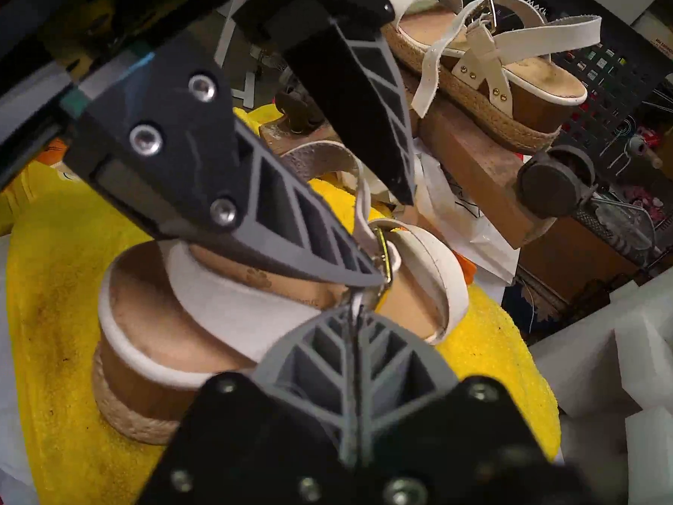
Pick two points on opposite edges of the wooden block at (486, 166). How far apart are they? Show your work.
Physical span: about 4.8 cm
Endpoints: (462, 188), (507, 149)
Span in pixels = sqrt((507 - 462)^2 + (188 - 149)^2) = 60 px
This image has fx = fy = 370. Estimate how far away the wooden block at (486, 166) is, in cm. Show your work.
Depth = focal length * physical span / span in pixels = 370 * 4.8 / 60 = 29.6 cm
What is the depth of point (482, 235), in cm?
38.9
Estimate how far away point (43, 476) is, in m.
0.104
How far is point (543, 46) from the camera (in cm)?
23.1
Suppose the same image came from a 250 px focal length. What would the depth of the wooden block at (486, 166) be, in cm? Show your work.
Depth = focal length * physical span / span in pixels = 250 * 4.8 / 60 = 20.0 cm
